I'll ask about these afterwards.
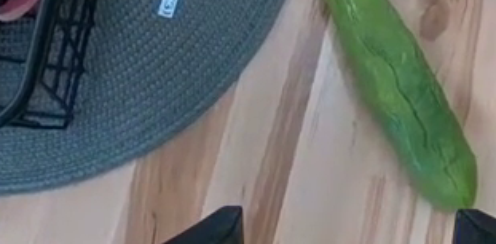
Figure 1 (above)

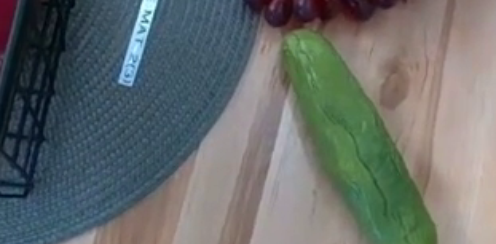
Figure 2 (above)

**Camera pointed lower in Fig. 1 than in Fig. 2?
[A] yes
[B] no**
[A] yes

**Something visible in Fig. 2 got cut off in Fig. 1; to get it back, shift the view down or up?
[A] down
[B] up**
[B] up

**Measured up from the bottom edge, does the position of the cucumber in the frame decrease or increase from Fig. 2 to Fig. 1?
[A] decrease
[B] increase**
[B] increase

